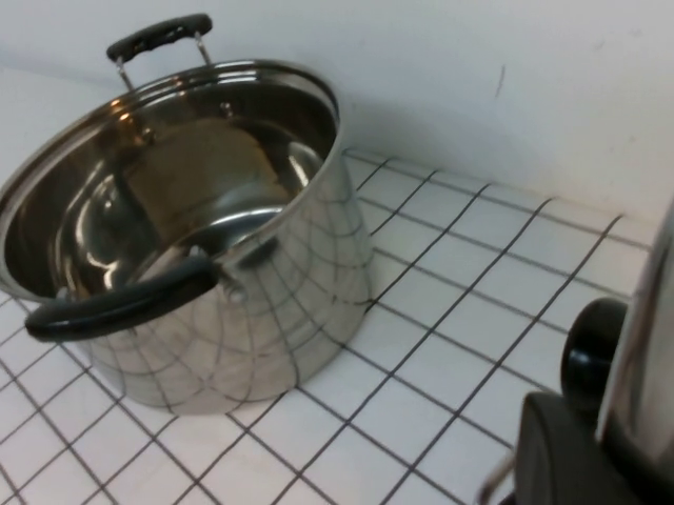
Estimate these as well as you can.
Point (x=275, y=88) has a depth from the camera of 45.6 cm.
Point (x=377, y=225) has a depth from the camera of 50.1 cm.
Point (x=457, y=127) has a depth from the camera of 48.5 cm.
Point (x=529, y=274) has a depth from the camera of 42.2 cm.
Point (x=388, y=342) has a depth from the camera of 41.5 cm.
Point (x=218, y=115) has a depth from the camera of 48.6 cm.
